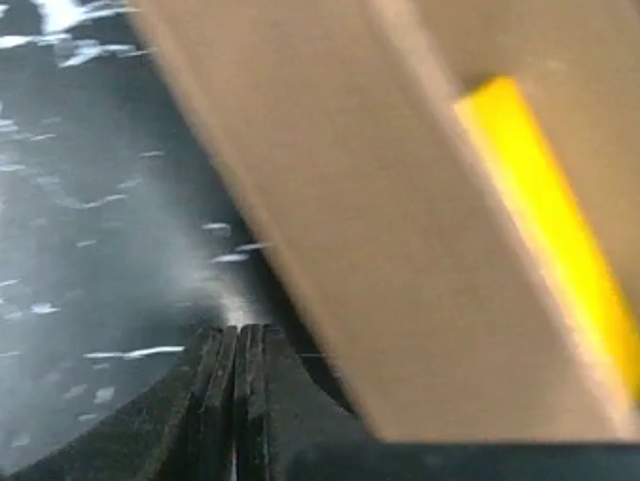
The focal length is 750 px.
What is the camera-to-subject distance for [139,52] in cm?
18.3

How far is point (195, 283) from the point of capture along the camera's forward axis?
185 mm

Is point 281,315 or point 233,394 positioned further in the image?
point 281,315

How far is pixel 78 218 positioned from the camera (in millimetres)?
178

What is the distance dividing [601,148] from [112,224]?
125 mm

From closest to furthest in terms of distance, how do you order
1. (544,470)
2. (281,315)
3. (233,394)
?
1. (544,470)
2. (233,394)
3. (281,315)

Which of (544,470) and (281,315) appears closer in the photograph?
(544,470)

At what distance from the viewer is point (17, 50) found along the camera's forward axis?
176 millimetres

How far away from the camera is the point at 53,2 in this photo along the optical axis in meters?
0.18

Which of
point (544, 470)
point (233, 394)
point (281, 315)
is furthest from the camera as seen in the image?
point (281, 315)

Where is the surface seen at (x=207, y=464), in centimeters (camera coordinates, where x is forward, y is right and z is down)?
(9.5, -1.5, 2.9)

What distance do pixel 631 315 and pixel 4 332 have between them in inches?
6.51

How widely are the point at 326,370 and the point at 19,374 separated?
76 millimetres

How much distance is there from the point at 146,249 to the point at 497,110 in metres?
0.09

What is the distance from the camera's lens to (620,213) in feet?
0.65

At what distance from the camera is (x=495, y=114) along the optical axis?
18.4 centimetres

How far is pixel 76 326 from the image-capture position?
7.00 inches

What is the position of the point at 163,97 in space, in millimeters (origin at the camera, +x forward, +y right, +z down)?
(184, -39, -36)

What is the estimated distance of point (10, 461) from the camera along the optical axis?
0.17m

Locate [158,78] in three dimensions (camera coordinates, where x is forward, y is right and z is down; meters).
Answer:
(0.184, -0.040, -0.040)

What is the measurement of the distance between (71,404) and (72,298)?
2.6 centimetres
